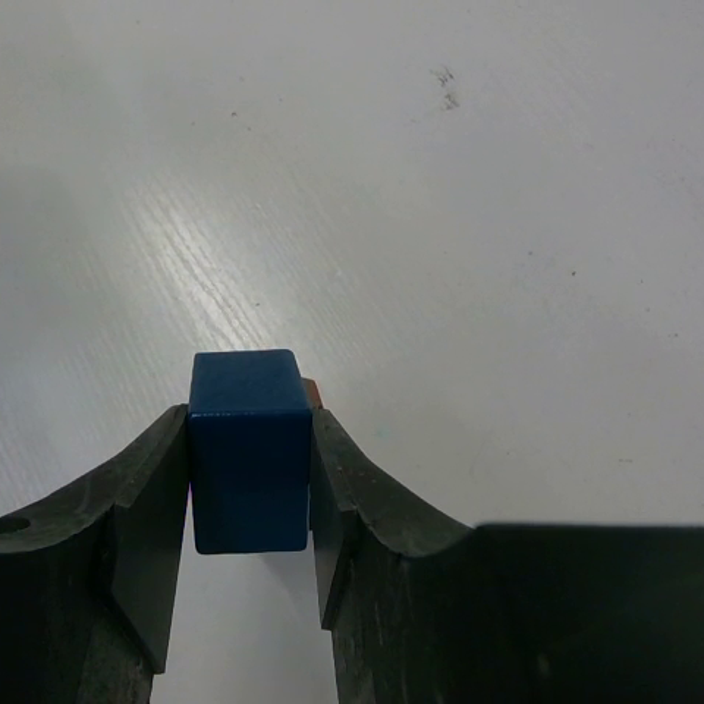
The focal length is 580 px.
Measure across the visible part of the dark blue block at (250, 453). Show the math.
Real span ≈ 5.5 cm
Endpoints: (246, 350), (255, 551)
Apparent span = √((255 - 246)² + (551 - 350)²) = 201 px
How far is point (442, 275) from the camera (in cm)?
27.9
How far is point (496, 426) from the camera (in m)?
0.259
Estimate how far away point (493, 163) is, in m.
0.292
